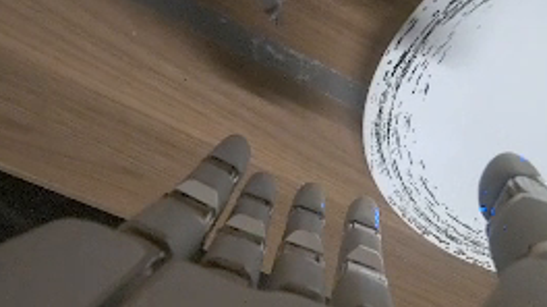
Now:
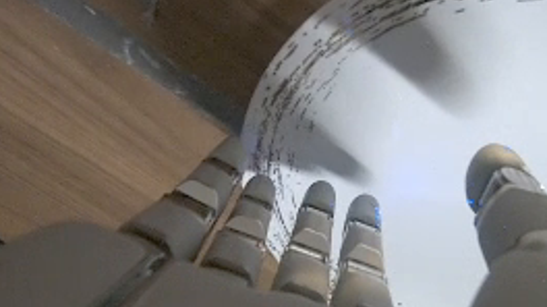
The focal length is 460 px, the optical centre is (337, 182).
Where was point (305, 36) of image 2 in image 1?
[425, 10]
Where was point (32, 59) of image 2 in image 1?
[174, 71]
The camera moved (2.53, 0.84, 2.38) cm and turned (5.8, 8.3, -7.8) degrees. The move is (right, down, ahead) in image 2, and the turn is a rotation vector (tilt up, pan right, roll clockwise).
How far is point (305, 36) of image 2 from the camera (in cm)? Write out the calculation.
Match in image 1: (425, 10)
Lens distortion: small, but non-square pixels can throw off triangulation
Depth ≈ 17.0 cm
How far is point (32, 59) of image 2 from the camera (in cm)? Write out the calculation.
Match in image 1: (174, 71)
Lens distortion: small, but non-square pixels can throw off triangulation
Depth ≈ 21.3 cm
